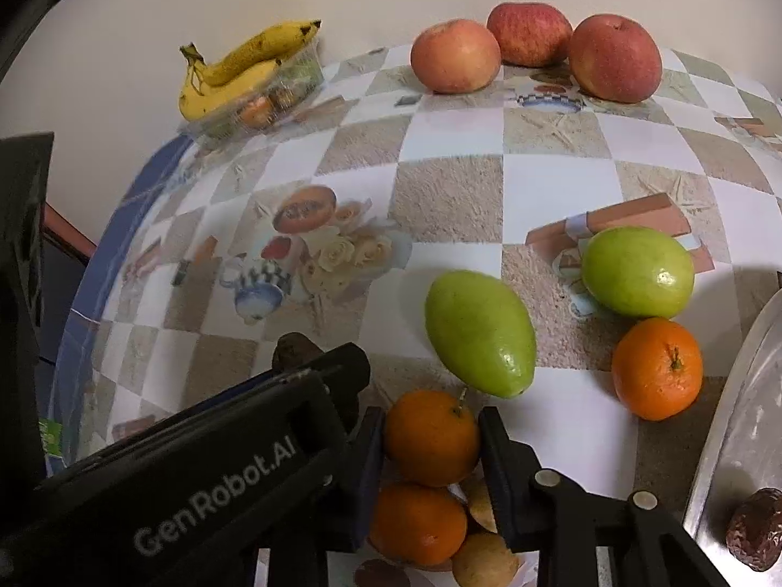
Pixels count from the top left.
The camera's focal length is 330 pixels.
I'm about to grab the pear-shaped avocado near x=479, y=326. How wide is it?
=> 40mm
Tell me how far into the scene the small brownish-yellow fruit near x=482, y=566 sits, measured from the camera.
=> 98mm
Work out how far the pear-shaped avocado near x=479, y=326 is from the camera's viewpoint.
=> 116mm
